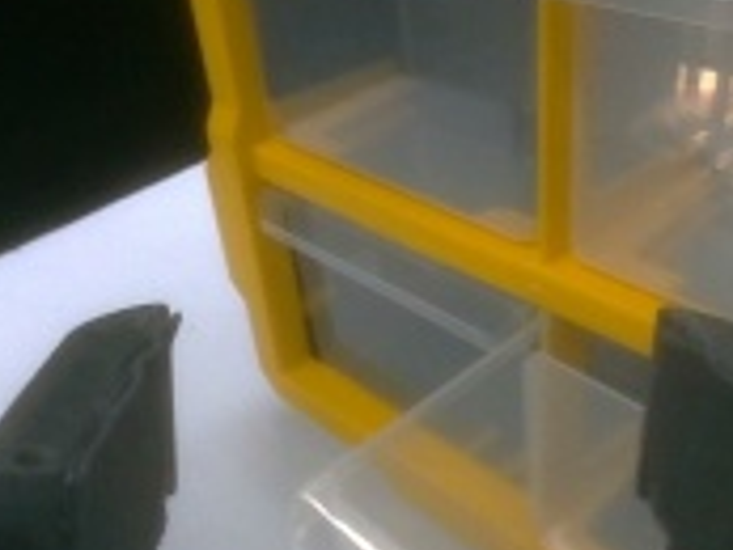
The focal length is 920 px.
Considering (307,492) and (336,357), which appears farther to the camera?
(336,357)

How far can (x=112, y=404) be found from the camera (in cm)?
8.0

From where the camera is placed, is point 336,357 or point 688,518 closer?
point 688,518

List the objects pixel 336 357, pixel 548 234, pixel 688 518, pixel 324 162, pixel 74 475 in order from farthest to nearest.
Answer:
pixel 336 357 > pixel 324 162 > pixel 548 234 > pixel 688 518 > pixel 74 475

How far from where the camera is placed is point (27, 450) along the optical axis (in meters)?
0.071

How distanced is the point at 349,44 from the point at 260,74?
0.048 m

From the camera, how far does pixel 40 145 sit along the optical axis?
0.518m

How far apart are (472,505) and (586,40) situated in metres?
0.118

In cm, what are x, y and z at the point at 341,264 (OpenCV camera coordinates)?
(-0.8, -0.3, 28.9)

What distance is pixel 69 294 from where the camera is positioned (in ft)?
1.530

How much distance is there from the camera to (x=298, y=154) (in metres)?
0.299

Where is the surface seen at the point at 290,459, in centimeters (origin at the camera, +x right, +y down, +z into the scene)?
(-3.0, 7.1, 35.3)

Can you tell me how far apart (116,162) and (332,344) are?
266 mm

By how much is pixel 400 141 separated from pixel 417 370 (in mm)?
84

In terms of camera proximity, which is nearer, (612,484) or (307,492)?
(307,492)

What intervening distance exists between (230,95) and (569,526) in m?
0.169

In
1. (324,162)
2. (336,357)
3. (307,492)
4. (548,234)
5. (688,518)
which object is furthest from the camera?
(336,357)

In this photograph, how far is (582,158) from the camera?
213 mm

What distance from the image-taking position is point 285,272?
338 mm

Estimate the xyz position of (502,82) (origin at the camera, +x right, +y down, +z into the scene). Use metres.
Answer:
(0.032, -0.045, 0.221)

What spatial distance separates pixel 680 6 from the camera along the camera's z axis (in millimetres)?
165

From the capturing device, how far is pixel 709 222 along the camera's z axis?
0.197 meters

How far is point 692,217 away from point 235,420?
22.5 cm
